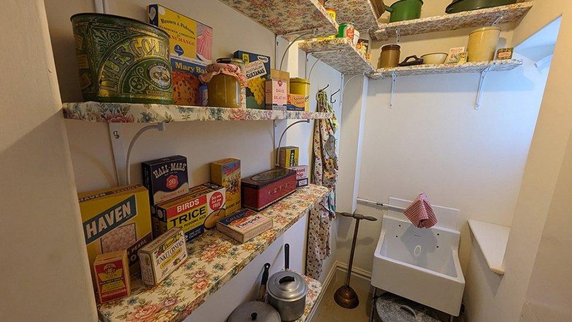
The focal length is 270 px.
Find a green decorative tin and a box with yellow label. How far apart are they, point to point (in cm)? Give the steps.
Green decorative tin: pixel (121, 60), depth ≈ 45.3 cm
Box with yellow label: pixel (116, 221), depth ≈ 55.8 cm
Difference in the image plane ≈ 30.4 cm
Depth difference = 55.8 - 45.3 = 10.5 cm
Distance = √(difference in the image plane² + depth difference²) = √(30.4² + 10.5²) = 32.2 cm
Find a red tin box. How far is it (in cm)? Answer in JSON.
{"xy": [268, 187], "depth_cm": 91.6}
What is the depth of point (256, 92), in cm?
84.9
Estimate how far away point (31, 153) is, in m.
0.387
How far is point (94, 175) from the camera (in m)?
0.568
